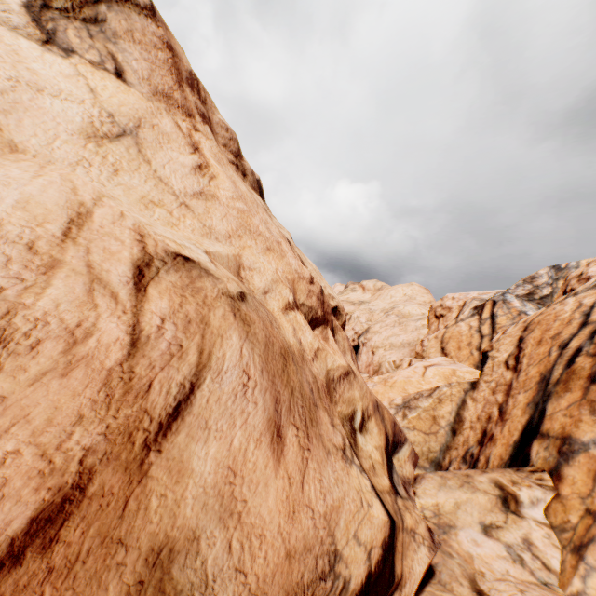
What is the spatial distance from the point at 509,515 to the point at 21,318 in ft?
35.7

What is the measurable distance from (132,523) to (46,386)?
1.22m

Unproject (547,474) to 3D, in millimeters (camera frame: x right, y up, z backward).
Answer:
(6903, -4890, -8258)

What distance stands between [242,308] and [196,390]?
3.91 feet

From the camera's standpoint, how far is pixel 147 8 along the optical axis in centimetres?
678

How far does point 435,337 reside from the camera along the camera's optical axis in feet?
95.1

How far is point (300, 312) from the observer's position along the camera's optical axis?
5.67 m

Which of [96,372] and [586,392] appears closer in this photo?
[96,372]

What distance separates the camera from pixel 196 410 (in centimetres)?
285

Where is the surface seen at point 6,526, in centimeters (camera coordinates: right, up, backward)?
(-174, -136, -178)

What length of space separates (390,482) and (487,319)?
22.7 metres

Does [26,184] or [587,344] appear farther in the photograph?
[587,344]

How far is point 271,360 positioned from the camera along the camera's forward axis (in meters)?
3.80

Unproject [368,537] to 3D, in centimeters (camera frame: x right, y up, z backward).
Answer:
(95, -323, -402)

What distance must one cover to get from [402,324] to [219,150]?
33062 mm

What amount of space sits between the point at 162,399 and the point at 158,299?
37.8 inches

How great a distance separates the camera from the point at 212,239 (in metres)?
4.93

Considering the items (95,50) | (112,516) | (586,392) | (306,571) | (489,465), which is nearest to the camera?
(112,516)

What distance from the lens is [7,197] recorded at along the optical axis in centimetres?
260

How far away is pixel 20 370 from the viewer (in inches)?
82.6

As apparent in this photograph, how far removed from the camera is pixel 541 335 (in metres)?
13.4

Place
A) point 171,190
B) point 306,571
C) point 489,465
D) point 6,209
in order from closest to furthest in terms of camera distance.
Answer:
point 6,209 → point 306,571 → point 171,190 → point 489,465

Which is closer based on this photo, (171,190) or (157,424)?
(157,424)
